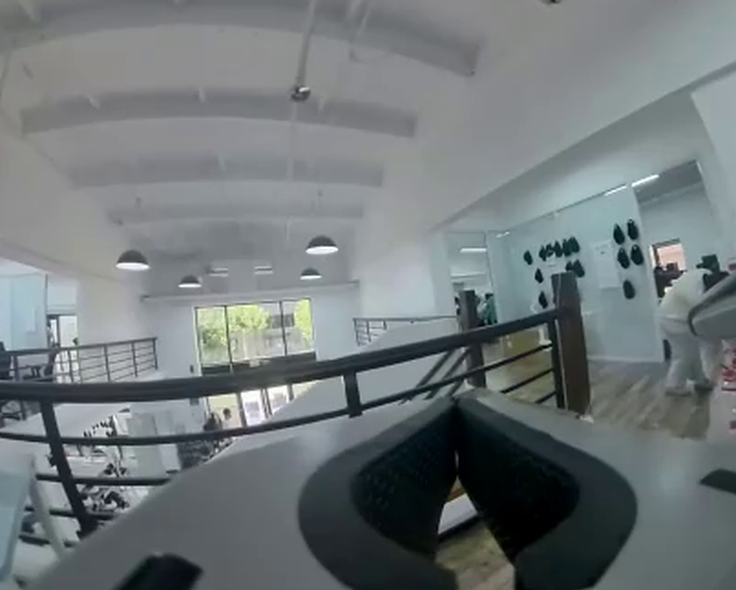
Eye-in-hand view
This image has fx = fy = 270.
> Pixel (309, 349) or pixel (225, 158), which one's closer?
Pixel (225, 158)
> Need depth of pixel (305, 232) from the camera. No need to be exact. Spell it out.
Six hundred sixty-four centimetres
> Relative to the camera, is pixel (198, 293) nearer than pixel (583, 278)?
No
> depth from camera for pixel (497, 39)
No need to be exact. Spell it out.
One hundred eighty centimetres
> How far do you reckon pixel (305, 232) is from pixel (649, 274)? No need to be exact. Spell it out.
Six hundred sixty-six centimetres
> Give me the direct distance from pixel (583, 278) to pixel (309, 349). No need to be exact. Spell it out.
Six hundred thirty-one centimetres
